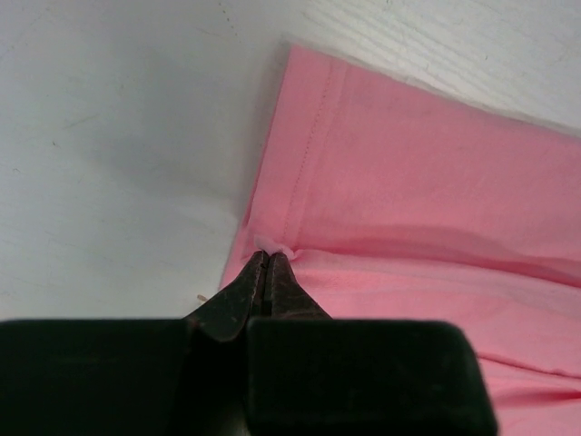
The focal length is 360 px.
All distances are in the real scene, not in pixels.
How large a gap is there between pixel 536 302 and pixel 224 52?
210mm

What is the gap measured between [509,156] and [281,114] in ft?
0.350

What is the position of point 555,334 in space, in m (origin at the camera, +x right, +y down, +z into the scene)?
(0.162, 0.067, 0.210)

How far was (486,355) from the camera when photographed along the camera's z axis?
21.8cm

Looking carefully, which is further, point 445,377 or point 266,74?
point 266,74

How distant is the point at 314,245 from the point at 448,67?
9.9cm

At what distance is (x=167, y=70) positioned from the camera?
0.147 metres

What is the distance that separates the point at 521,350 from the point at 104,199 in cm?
25.3

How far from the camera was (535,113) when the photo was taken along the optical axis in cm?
15.4

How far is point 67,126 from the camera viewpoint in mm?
158

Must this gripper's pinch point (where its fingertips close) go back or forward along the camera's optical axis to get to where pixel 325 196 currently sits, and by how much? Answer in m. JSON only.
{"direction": "forward", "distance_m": 0.021}

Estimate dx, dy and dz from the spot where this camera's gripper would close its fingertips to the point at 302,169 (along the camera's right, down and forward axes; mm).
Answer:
(14, -41, 15)

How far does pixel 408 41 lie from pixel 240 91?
2.79 inches

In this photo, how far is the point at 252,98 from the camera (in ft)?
0.499

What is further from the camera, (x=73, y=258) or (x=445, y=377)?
(x=73, y=258)

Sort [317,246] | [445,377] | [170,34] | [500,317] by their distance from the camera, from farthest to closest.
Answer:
[500,317] > [317,246] > [170,34] > [445,377]

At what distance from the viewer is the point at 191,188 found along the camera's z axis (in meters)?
0.171

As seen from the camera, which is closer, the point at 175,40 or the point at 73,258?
the point at 175,40

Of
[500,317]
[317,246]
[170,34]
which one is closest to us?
[170,34]

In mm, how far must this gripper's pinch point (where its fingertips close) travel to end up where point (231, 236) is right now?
41

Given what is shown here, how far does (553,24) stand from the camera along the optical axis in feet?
0.455

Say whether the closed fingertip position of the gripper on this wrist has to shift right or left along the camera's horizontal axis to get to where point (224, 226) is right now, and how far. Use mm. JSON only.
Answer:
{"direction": "left", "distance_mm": 24}

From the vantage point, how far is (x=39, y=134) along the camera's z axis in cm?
16.0

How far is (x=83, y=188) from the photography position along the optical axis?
0.562 ft

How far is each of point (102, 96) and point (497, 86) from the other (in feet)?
0.552

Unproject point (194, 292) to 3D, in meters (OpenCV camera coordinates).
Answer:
(-0.050, 0.040, 0.200)

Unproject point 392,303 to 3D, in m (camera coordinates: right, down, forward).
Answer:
(0.061, 0.046, 0.200)
